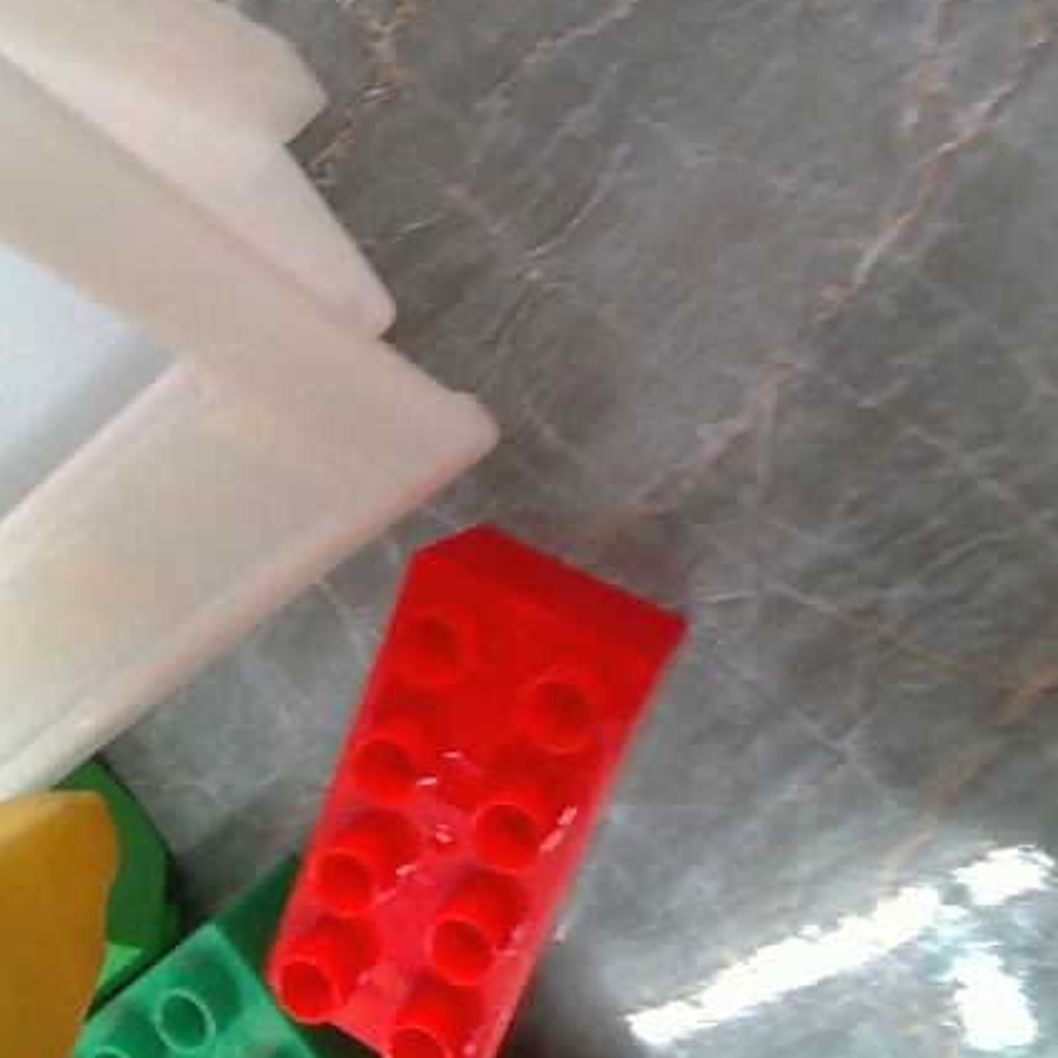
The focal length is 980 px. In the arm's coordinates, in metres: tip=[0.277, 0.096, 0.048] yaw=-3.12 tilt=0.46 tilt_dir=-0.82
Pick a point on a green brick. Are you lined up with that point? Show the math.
Green brick: at (199, 1021)
Spot straight below the gripper: (694, 720)
Error right in the image: about -0.061 m
Error up in the image: about -0.041 m
Image right, in the arm's axes = (cos(yaw), sin(yaw)) = (cos(-3.12), sin(-3.12)) = (-1.000, -0.022)
Image up, in the arm's axes = (-sin(yaw), cos(yaw)) = (0.022, -1.000)
Move = error right * image right + error up * image up = -0.061 * (-1.000, -0.022) + (-0.041) * (0.022, -1.000) = (0.060, 0.042) m
Goal = tip + move = (0.277, 0.096) + (0.060, 0.042) = (0.337, 0.138) m
Distance to move = sqrt(0.060^2 + 0.042^2) = 0.073 m
Lined up (within 0.02 m)? 0.073 >= 0.02, so no
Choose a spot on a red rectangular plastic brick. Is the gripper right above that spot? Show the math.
Red rectangular plastic brick: at (515, 670)
Spot straight below the gripper: (694, 720)
Error right in the image: about -0.016 m
Error up in the image: about 0.011 m
Image right, in the arm's axes = (cos(yaw), sin(yaw)) = (cos(-3.12), sin(-3.12)) = (-1.000, -0.022)
Image up, in the arm's axes = (-sin(yaw), cos(yaw)) = (0.022, -1.000)
Move = error right * image right + error up * image up = -0.016 * (-1.000, -0.022) + 0.011 * (0.022, -1.000) = (0.016, -0.011) m
Goal = tip + move = (0.277, 0.096) + (0.016, -0.011) = (0.293, 0.085) m
Distance to move = sqrt(0.016^2 + (-0.011)^2) = 0.019 m
Lined up (within 0.02 m)? 0.019 < 0.02, so yes
